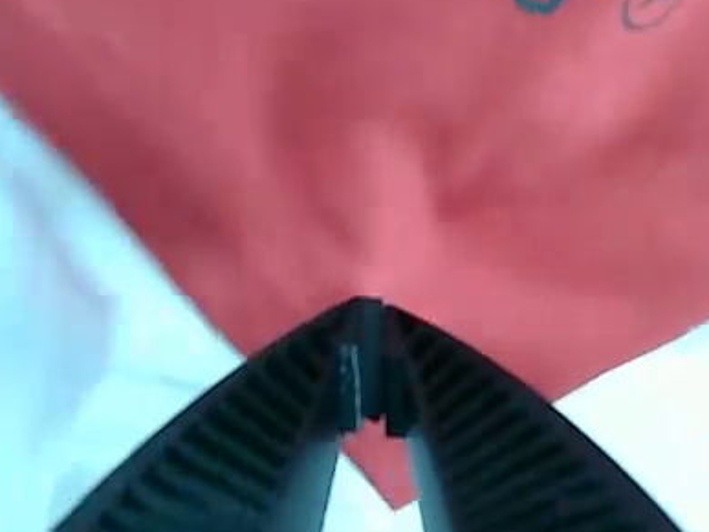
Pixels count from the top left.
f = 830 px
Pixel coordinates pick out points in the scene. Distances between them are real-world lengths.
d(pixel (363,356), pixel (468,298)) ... 4.4 centimeters
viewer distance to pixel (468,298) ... 16.1 centimeters
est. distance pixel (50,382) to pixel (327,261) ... 6.8 centimeters
